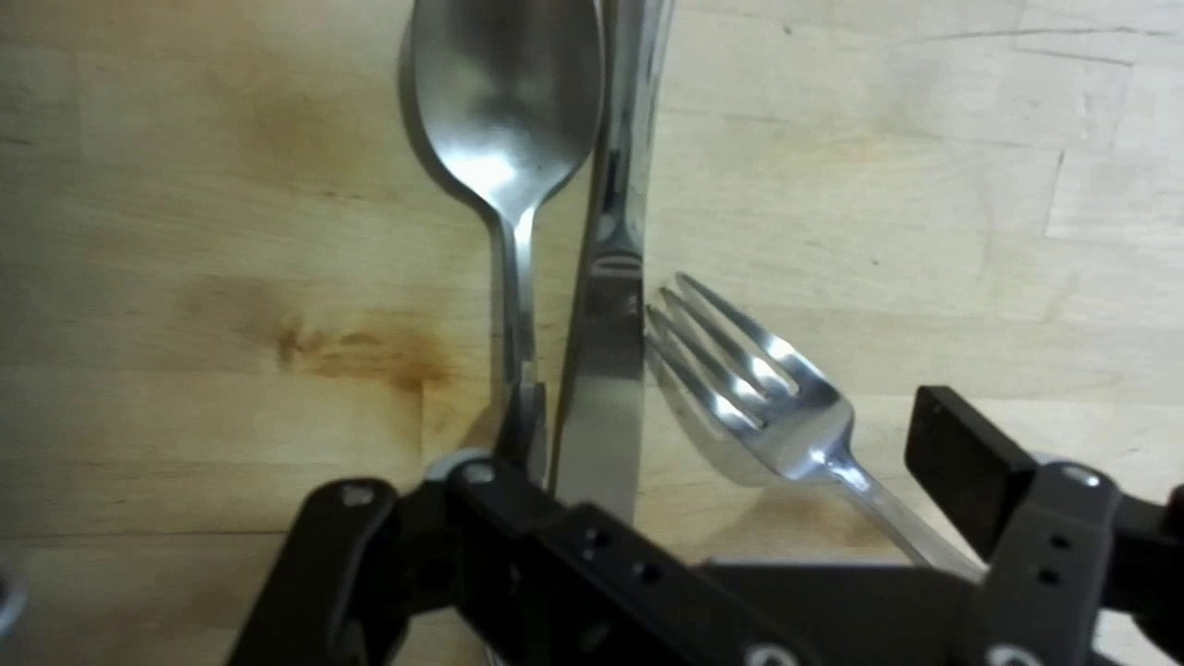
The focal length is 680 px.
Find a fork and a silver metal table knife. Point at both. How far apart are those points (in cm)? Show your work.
Fork: pixel (774, 400), depth ~ 17.5 cm
Silver metal table knife: pixel (598, 445), depth ~ 18.0 cm
Gap in the image plane ~ 4.7 cm
Depth gap = 18.0 - 17.5 = 0.5 cm
Straight-line distance = sqrt(gap in the image plane**2 + depth gap**2) = sqrt(4.7**2 + 0.5**2) = 4.7 cm
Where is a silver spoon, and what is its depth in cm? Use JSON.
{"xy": [507, 67], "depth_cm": 15.2}
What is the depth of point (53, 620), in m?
0.17
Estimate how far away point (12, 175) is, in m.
0.15
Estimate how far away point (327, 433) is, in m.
0.17
